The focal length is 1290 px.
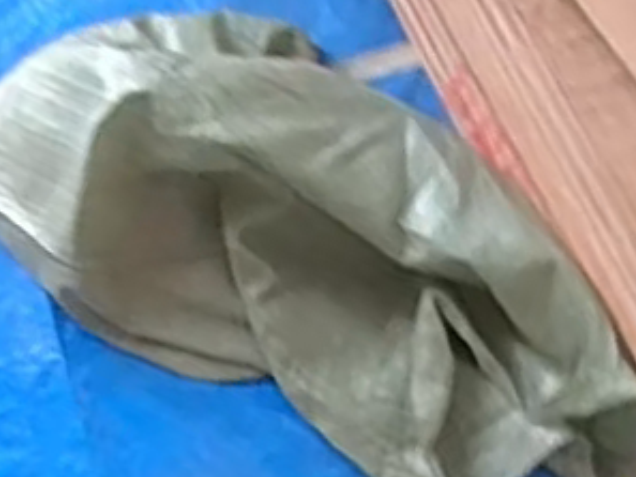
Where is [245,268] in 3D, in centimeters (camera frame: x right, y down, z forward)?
(-8.0, 3.2, 140.0)

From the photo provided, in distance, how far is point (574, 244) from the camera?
4.384ft

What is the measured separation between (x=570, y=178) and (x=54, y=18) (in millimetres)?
649

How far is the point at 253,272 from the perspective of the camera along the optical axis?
1400 millimetres

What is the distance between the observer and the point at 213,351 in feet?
4.602

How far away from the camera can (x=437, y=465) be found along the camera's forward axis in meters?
1.356

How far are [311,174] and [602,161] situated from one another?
0.923ft

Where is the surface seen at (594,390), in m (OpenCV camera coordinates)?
(0.270, 0.148, 1.312)

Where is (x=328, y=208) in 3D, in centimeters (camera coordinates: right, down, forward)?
(1.0, -3.1, 130.9)

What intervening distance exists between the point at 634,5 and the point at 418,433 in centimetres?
48.1

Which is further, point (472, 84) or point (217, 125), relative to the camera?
point (472, 84)

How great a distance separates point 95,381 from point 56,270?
131mm

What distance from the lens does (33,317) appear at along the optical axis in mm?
1415

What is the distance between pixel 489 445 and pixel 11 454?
503 mm

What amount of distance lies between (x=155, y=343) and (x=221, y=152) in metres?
0.239

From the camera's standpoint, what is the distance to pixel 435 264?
133.0 centimetres

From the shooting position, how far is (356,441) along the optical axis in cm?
137.4

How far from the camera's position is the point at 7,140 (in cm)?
140.3

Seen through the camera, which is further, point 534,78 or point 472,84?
point 472,84

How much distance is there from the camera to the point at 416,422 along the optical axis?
1.361 m
